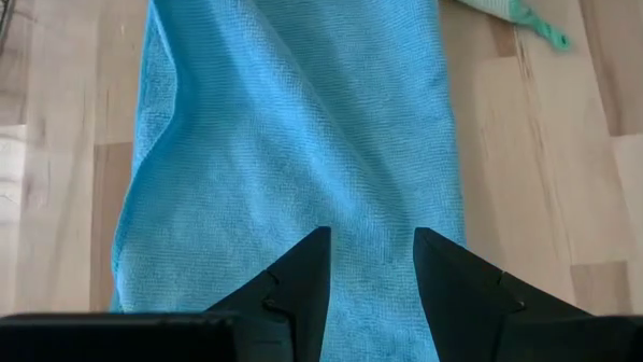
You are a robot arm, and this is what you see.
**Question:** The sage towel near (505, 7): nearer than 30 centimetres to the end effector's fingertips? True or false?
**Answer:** true

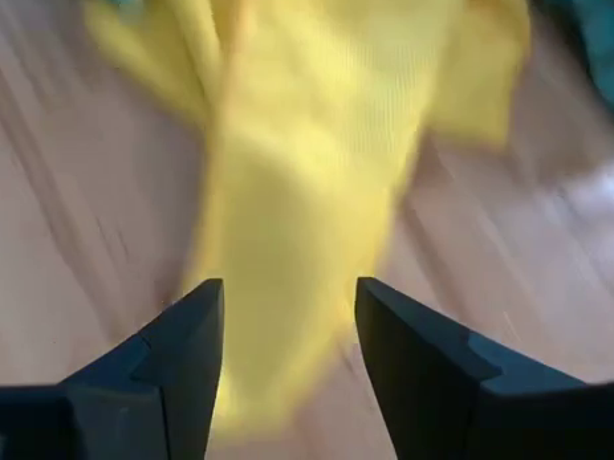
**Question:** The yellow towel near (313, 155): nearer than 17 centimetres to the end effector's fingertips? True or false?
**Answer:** true

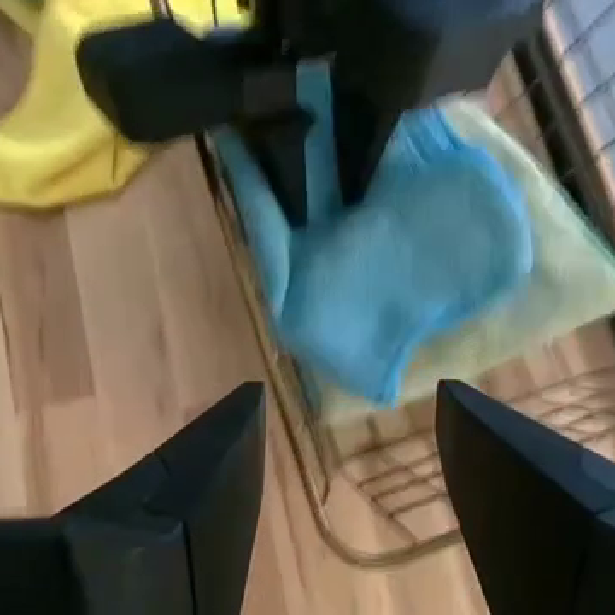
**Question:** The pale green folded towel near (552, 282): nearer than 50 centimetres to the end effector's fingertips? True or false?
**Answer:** true

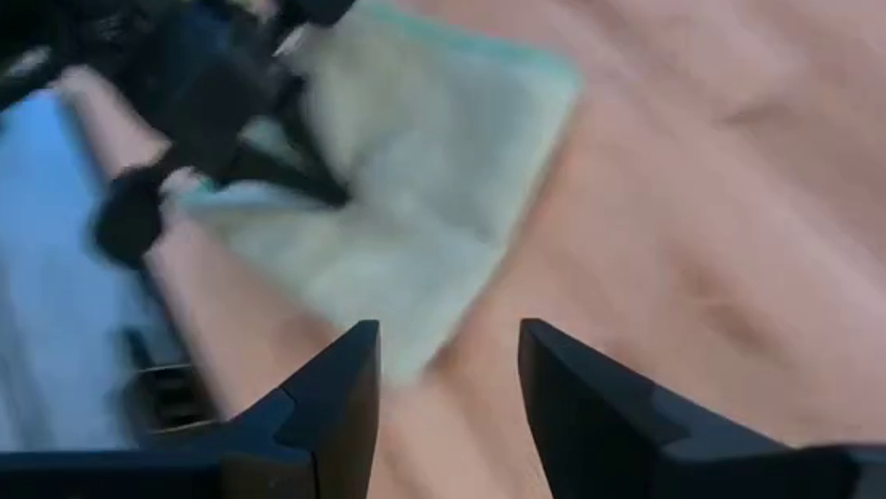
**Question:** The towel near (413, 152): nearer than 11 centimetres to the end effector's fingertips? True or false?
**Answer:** false

